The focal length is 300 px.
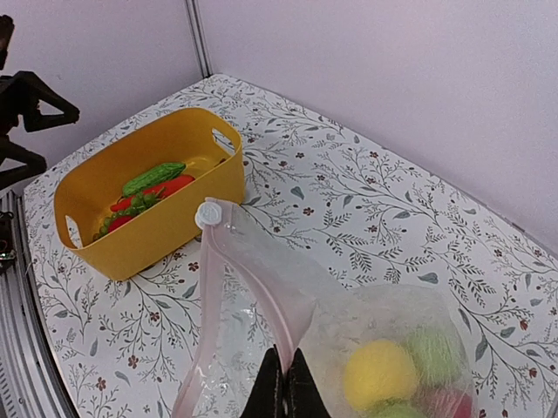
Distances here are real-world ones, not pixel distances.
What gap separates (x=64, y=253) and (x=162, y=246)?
0.797 feet

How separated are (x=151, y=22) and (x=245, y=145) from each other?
0.51 m

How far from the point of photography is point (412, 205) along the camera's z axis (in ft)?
1.54

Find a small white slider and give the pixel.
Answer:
[207, 213]

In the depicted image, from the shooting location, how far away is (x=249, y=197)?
0.51 metres

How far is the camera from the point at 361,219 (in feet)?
1.51

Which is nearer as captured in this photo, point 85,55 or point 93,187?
point 93,187

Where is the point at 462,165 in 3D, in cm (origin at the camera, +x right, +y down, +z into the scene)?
(33.4, -7.5, 47.0)

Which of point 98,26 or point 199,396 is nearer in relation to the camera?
point 199,396

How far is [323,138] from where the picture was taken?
1.980 feet

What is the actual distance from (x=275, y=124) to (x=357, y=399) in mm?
558

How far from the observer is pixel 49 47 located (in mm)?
519

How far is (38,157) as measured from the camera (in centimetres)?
18.4

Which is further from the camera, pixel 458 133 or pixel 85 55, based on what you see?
pixel 85 55

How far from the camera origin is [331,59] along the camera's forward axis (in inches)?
21.77

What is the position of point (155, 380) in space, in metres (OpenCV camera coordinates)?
(-0.160, 0.224, 0.315)

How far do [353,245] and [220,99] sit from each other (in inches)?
21.51

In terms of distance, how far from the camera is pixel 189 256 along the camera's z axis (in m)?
0.44
